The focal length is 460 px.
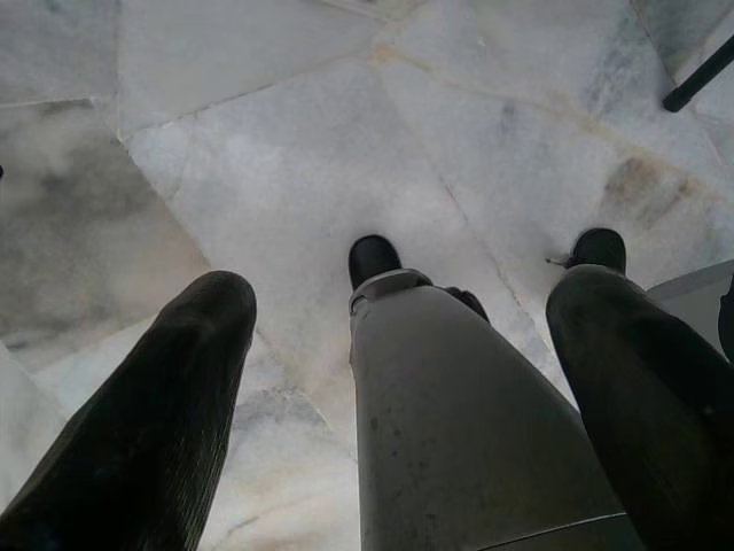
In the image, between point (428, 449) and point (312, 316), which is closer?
point (428, 449)

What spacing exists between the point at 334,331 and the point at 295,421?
137 mm

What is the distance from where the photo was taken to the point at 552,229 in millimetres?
599

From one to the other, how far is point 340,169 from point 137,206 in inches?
10.31

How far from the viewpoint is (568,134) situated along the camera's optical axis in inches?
22.80

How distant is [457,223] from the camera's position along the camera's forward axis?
59.6 centimetres

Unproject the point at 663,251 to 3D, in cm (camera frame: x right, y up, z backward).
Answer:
(38.5, 3.5, -60.8)

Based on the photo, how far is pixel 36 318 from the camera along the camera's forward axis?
0.604 meters

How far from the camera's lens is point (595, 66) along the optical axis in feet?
1.854

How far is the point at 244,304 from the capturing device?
9.4cm

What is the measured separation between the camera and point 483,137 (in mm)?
578

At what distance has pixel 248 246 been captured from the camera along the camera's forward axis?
590 mm

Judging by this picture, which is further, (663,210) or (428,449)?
(663,210)

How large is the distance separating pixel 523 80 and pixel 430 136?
0.432 ft

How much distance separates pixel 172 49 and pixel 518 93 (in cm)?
42.6

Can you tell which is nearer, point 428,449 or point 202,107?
point 428,449

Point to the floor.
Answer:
(287,148)

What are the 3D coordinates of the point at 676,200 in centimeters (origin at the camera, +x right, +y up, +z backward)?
(39.4, 10.2, -59.6)
